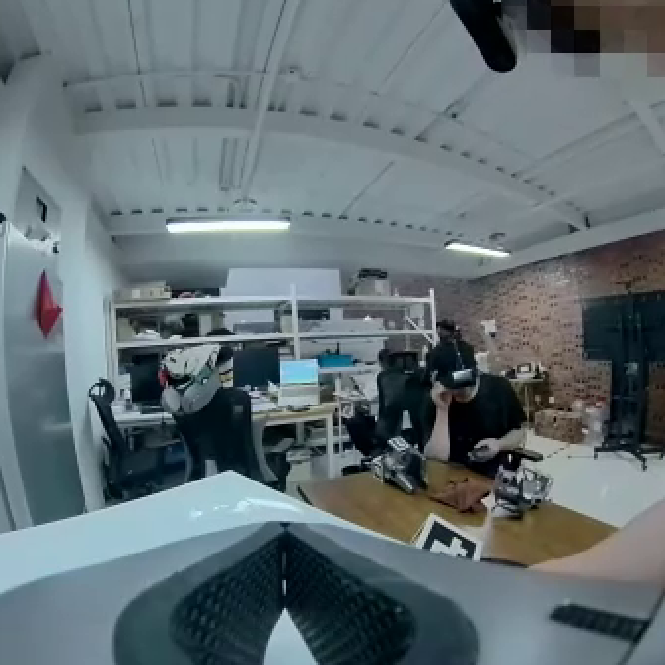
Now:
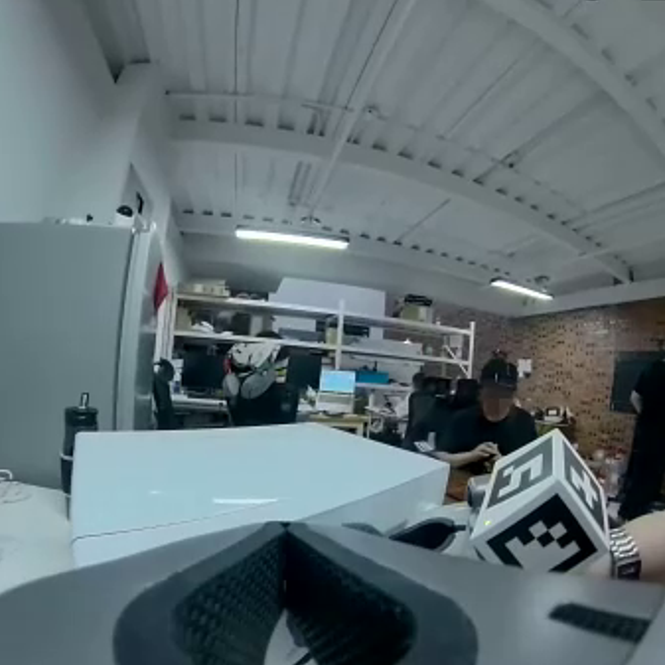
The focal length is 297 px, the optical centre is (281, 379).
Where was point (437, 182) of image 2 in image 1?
[376, 144]
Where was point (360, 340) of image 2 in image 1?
[319, 323]
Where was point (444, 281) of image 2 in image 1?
[397, 250]
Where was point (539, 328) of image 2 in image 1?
[499, 286]
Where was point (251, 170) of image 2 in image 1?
[173, 157]
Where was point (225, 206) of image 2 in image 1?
[154, 201]
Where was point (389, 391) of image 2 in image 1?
[356, 373]
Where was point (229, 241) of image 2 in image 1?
[165, 238]
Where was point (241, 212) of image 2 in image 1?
[172, 205]
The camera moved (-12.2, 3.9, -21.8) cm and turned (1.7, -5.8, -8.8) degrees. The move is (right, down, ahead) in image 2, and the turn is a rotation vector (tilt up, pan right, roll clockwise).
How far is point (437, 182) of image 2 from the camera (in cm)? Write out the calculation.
Same point in image 1: (376, 144)
Lens distortion: too large to triangulate
Depth ~ 205.0 cm
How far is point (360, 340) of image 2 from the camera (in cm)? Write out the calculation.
Same point in image 1: (319, 323)
Lens distortion: small
With the camera's turn undone = (319, 323) rotated by (-1.7, 5.8, 8.8) degrees = (357, 340)
Disparity in x = 357 - 360 = -3 px, too small to triangulate
Depth ~ 395.5 cm
